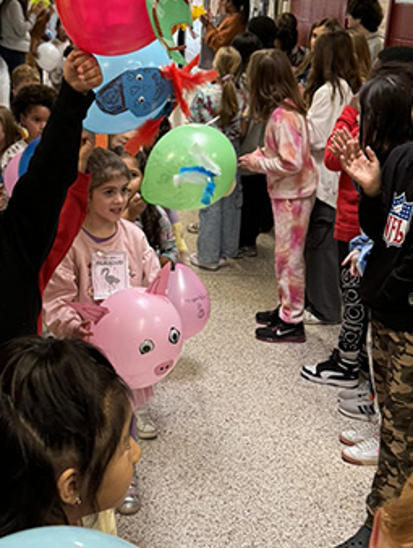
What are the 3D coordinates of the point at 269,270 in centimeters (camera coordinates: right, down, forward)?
(42, -2, 530)

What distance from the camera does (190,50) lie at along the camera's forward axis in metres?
3.17

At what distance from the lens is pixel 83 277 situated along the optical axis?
2482 millimetres

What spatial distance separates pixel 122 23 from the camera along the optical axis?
1.93m

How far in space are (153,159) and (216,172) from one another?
0.79ft

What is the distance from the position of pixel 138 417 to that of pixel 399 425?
1.10m

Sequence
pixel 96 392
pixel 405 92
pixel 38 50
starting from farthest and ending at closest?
1. pixel 38 50
2. pixel 405 92
3. pixel 96 392

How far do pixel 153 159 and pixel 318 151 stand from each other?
4.60 ft

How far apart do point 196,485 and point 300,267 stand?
160 cm

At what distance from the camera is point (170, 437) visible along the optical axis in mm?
3181

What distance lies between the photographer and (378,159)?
276 centimetres

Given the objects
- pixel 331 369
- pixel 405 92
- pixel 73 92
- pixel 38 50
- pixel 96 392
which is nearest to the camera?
pixel 96 392

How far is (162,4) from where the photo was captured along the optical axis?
6.19ft

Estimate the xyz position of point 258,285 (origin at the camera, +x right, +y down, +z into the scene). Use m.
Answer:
(0.33, 0.07, 5.03)

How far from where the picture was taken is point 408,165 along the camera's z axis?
2427 mm

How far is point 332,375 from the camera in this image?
3.74m

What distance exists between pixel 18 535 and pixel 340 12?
6.34m

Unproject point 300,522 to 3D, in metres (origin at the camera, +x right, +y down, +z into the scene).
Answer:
(0.31, 0.82, 2.66)

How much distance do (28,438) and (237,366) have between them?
2792 mm

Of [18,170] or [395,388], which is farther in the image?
[18,170]

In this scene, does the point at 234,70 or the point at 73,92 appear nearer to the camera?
the point at 73,92

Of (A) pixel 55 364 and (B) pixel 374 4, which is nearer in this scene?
(A) pixel 55 364

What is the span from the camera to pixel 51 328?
7.59ft
